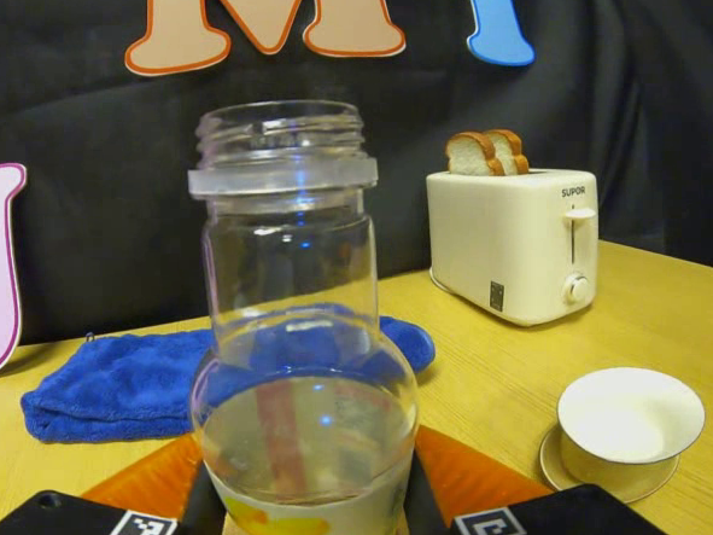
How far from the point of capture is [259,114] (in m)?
0.075

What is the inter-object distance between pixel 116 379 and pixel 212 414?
10.25 inches

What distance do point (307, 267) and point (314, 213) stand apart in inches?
0.53

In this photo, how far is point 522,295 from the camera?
0.364m

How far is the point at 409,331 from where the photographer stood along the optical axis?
11.53 inches

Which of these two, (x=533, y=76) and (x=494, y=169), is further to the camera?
(x=533, y=76)

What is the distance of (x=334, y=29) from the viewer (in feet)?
1.394

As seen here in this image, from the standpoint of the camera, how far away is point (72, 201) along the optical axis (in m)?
0.378

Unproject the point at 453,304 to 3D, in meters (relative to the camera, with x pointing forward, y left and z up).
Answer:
(0.469, -0.121, -0.053)

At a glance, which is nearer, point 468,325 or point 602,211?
point 468,325

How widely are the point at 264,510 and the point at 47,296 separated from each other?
49.6 cm

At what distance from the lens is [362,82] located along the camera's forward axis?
1.519 ft

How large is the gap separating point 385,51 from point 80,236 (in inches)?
19.76

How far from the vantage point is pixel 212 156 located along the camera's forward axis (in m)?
0.077

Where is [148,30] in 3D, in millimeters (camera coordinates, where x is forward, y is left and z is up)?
(330, 239, 323)

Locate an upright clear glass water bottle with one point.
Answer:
[301,344]

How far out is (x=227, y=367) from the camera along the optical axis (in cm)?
9.1

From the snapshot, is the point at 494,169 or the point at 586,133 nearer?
the point at 494,169
